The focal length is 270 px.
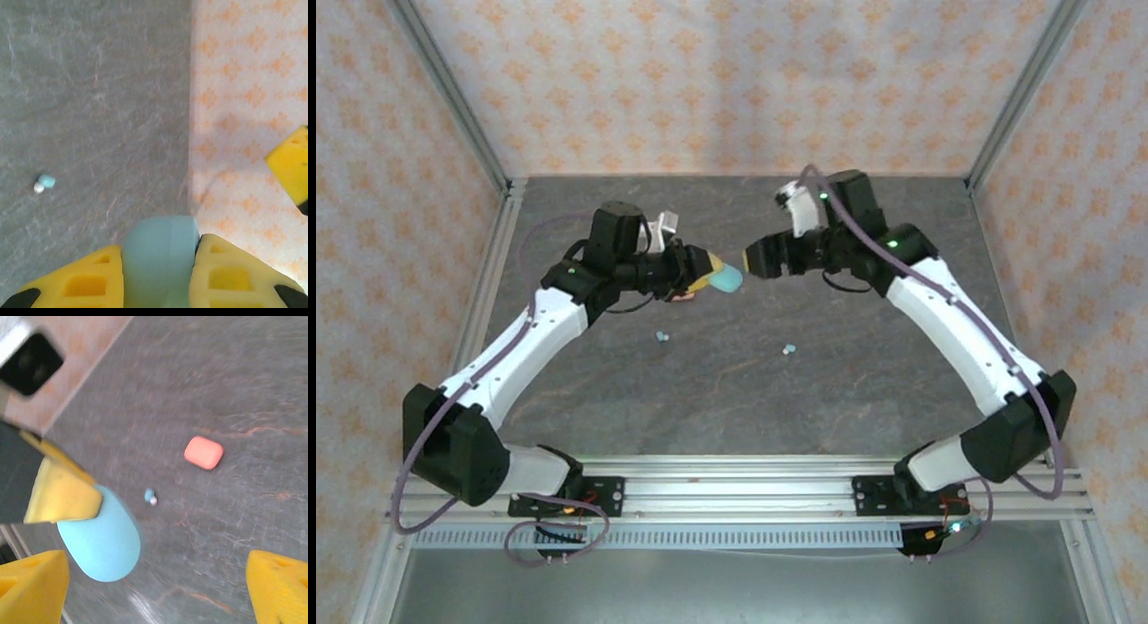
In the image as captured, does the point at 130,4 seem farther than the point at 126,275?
Yes

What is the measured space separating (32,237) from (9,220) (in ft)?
0.132

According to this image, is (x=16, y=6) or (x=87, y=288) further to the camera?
(x=16, y=6)

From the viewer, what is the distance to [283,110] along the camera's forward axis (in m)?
0.663

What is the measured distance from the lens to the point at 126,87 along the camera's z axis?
18.99 inches

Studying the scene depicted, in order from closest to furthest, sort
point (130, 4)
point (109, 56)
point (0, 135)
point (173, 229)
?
point (173, 229) < point (0, 135) < point (109, 56) < point (130, 4)

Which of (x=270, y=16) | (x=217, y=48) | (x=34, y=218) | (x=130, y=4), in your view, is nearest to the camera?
(x=34, y=218)

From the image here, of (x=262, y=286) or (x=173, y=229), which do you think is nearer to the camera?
(x=262, y=286)

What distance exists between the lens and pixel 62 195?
1.225 feet

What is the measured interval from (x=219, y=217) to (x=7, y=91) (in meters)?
0.633

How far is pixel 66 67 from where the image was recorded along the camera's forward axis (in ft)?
1.203

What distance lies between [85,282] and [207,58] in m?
0.756

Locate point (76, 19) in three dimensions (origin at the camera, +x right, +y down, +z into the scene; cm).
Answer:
(-10.7, -18.6, 37.5)

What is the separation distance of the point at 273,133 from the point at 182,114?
0.760ft

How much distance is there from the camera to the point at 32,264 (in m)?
0.338

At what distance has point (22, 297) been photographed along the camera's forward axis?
60 mm

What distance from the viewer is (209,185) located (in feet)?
2.543

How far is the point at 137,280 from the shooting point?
7.5cm

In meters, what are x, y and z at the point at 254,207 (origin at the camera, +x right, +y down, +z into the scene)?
(0.264, 0.140, 0.717)

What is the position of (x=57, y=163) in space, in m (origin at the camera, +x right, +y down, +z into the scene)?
(-0.129, 0.013, 0.362)

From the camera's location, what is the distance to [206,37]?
2.438ft

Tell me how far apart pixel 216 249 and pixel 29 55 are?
0.323 metres
